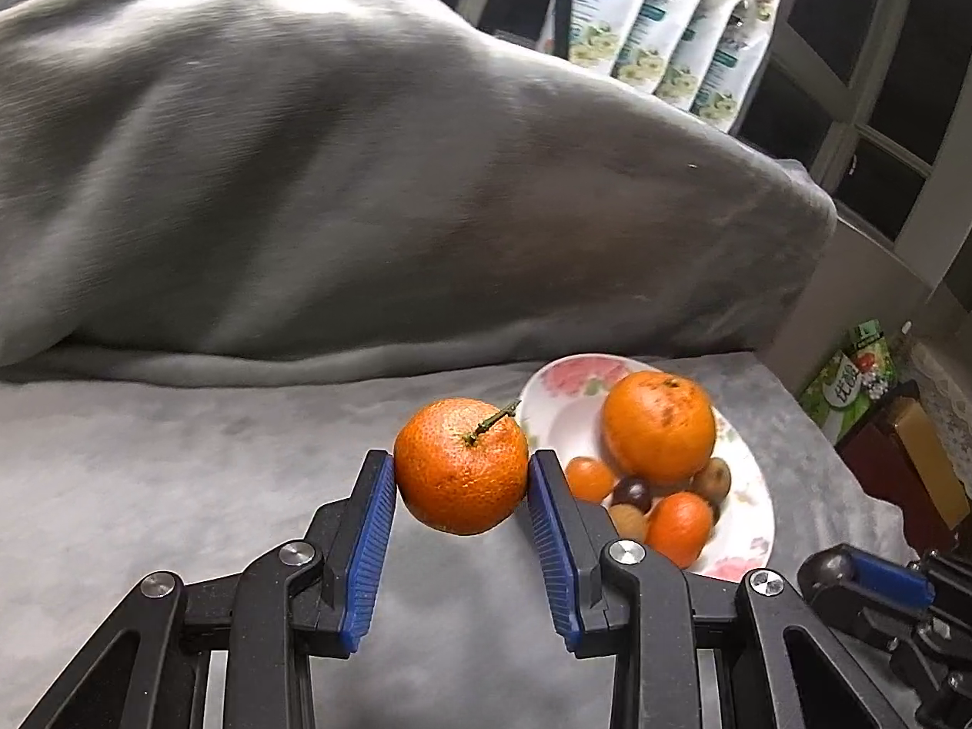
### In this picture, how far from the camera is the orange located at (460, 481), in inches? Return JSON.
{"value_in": 4.3}

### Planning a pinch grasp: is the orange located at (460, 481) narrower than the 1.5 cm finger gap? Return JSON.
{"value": false}

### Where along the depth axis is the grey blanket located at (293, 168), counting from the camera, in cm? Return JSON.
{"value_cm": 19.5}

